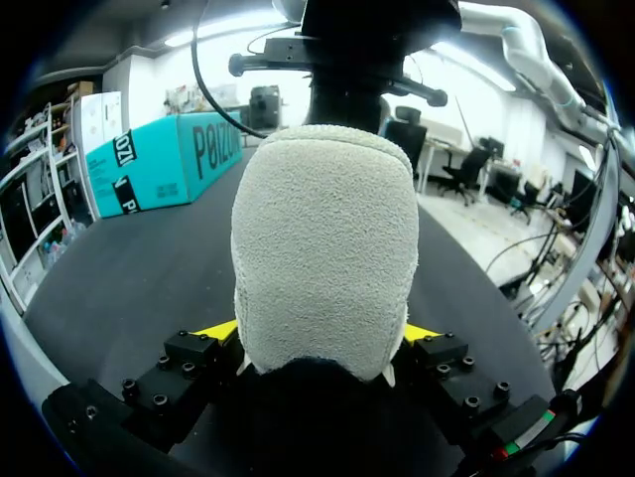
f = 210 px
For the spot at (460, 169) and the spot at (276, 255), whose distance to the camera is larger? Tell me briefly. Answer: The spot at (460, 169) is the more distant one.
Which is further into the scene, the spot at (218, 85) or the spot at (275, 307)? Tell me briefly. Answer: The spot at (218, 85) is the more distant one.
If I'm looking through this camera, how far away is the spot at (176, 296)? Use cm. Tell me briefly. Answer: 14.8 centimeters from the camera.
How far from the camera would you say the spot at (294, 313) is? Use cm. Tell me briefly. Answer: 6.2 centimeters from the camera.
